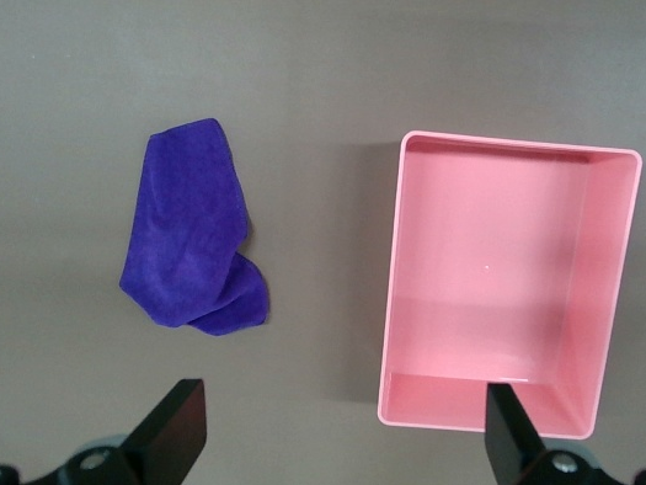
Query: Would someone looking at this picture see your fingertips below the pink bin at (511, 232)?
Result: yes
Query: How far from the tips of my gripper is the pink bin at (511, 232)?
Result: 449 mm
